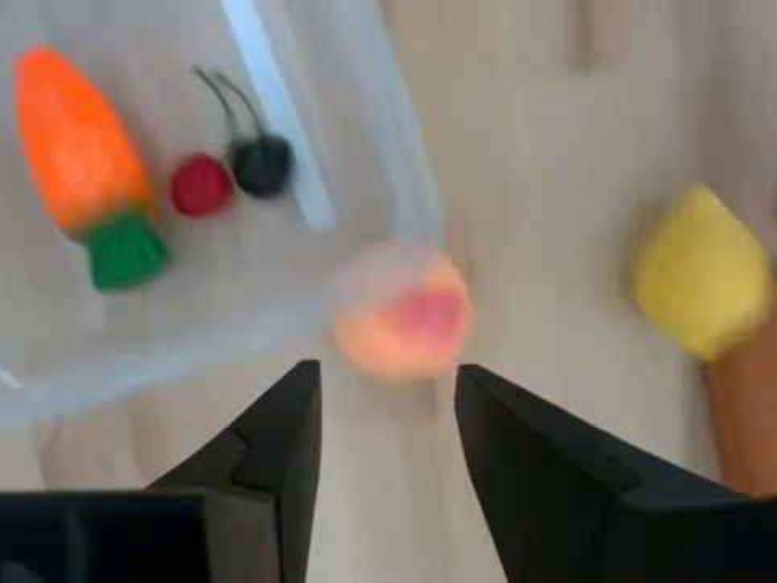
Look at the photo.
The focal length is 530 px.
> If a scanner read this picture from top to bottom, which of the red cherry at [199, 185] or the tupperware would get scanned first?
the red cherry
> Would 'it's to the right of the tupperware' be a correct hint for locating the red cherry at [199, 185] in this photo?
yes
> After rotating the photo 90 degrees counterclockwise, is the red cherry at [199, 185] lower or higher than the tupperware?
higher
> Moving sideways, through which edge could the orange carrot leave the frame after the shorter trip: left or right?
left
